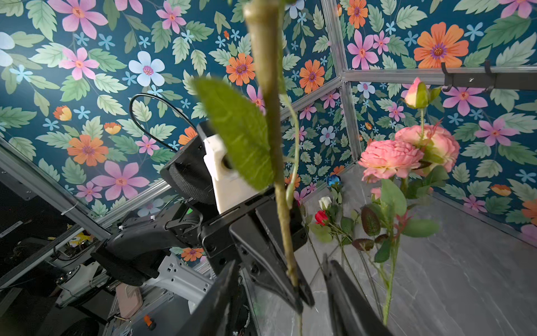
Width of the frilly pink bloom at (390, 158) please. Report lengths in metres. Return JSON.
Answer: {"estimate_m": 0.044}
